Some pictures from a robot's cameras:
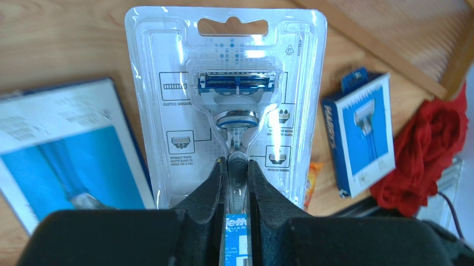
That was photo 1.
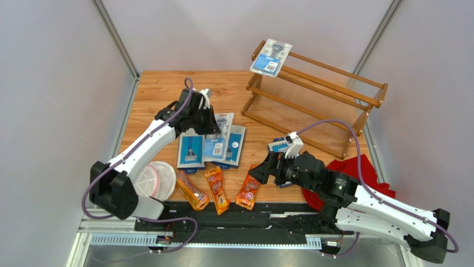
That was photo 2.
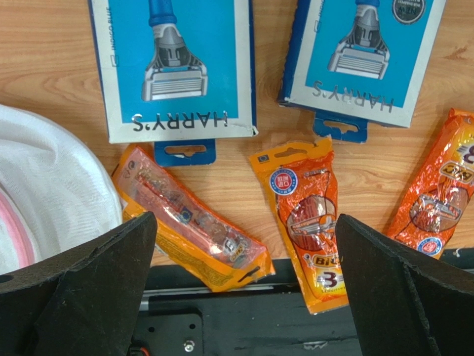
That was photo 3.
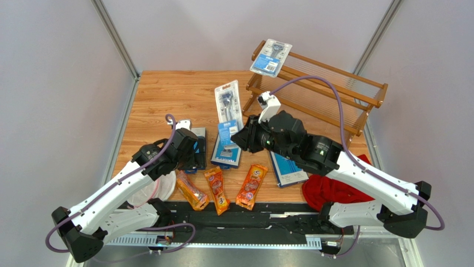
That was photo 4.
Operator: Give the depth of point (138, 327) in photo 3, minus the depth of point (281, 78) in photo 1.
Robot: 6.9 in
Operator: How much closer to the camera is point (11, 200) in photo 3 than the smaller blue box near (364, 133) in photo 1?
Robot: 6.6 in
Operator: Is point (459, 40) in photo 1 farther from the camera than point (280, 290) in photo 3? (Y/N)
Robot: Y
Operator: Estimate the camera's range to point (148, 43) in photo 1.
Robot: 4.8 in
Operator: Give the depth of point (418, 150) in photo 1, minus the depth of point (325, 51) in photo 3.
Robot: 8.4 in
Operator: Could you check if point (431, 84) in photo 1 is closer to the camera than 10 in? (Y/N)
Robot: N
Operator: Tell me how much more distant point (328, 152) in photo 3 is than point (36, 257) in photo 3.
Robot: 1.4 in
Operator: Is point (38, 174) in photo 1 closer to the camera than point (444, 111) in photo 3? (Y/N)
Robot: Y
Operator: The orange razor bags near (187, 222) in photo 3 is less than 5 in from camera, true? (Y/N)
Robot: N
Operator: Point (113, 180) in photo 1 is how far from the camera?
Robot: 9.6 in
